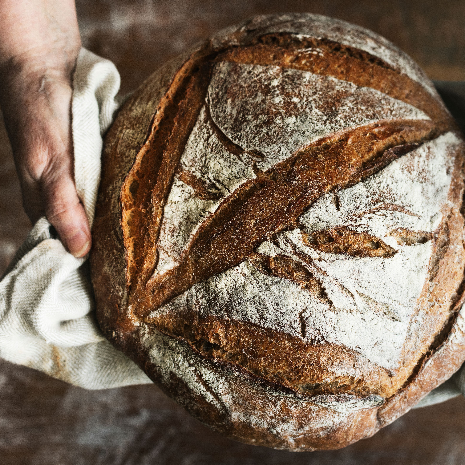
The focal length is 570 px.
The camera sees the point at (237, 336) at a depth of 35.7 centimeters.
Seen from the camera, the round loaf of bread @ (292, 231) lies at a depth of 35.5 centimeters.
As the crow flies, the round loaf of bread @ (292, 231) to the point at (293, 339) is 6.7 centimeters.
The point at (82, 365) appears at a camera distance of 42.5 centimeters.
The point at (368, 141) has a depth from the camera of 37.3 centimeters.
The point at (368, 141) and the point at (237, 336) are 15.1 centimeters apart.
